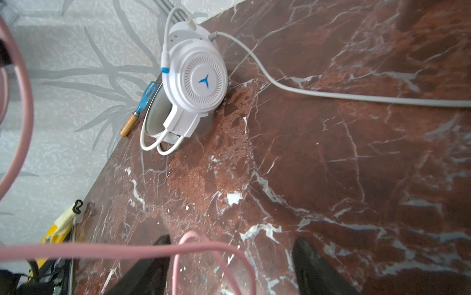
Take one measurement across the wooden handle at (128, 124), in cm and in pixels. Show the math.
Real span ≈ 7.9 cm
Opposite edges: (121, 136), (135, 114)
Span in the image = sqrt((135 - 121)^2 + (136 - 114)^2) = 26 px
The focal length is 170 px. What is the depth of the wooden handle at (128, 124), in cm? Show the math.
Distance from the camera = focal length * real span / span in the image = 170 * 7.9 / 26 = 51.7 cm
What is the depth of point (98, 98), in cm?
56.3
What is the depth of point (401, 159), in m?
0.114
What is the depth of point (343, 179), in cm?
13.0
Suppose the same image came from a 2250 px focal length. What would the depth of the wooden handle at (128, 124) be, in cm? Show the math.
Distance from the camera = focal length * real span / span in the image = 2250 * 7.9 / 26 = 683.7 cm
